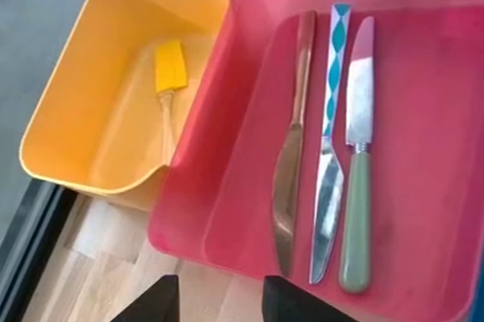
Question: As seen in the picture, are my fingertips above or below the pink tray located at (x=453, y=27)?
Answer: In the picture, the fingertips are below the pink tray located at (x=453, y=27).

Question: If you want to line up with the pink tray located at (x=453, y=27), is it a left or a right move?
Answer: Pretty sure it's right.

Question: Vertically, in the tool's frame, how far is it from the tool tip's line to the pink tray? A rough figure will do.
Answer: Offset is 8 cm up.

